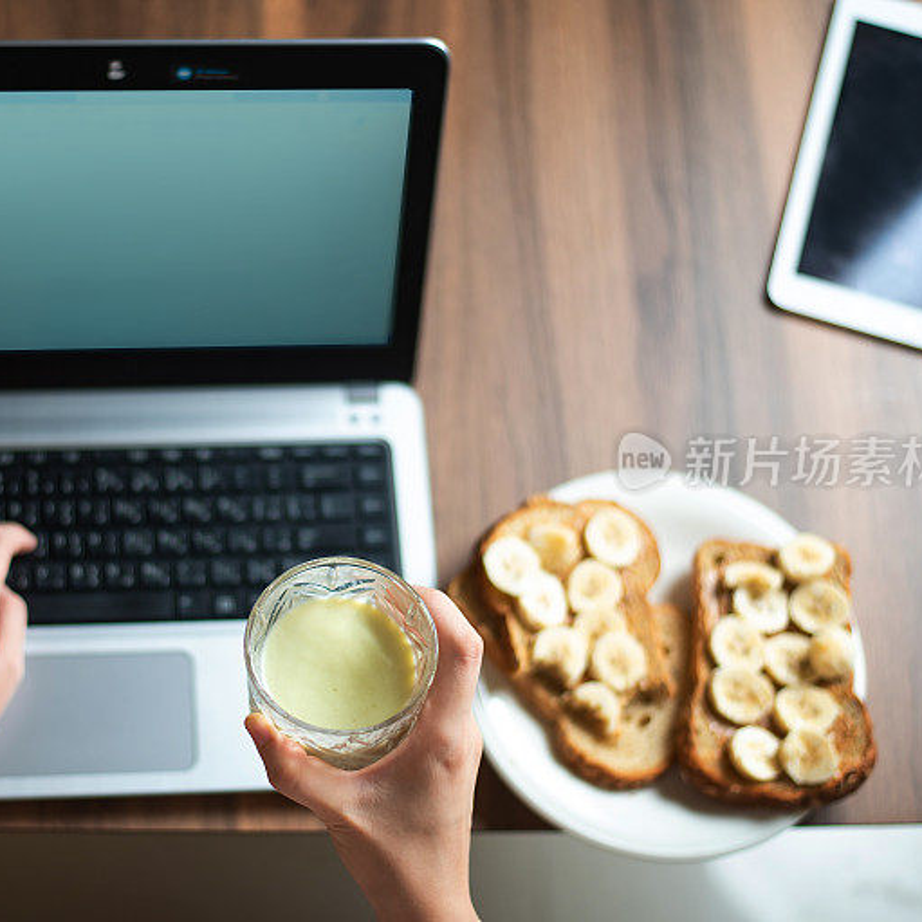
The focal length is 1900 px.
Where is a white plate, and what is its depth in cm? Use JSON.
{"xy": [668, 796], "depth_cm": 95.9}
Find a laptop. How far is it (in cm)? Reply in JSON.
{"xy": [114, 359], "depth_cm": 101.3}
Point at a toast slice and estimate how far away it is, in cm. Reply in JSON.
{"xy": [547, 691], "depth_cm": 97.1}
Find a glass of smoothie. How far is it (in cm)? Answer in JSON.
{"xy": [340, 659], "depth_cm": 86.8}
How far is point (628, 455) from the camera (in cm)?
105.8
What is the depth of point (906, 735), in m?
1.004
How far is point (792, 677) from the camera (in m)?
0.984
